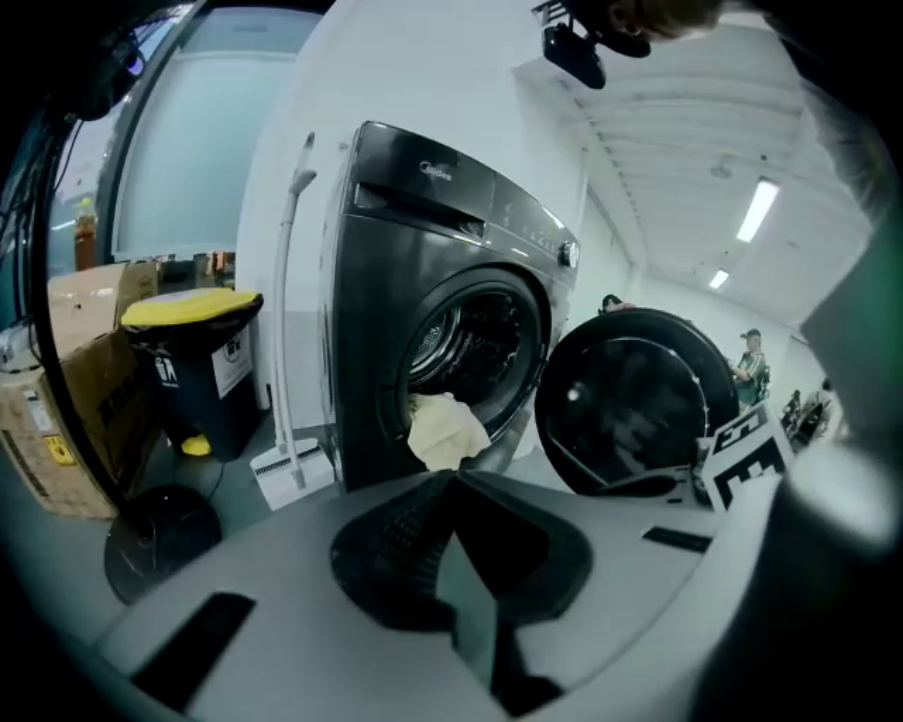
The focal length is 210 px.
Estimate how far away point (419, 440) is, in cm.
37.9
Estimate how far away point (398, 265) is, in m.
0.254
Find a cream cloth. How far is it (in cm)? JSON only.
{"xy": [446, 432], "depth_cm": 37.9}
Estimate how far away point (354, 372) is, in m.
0.284
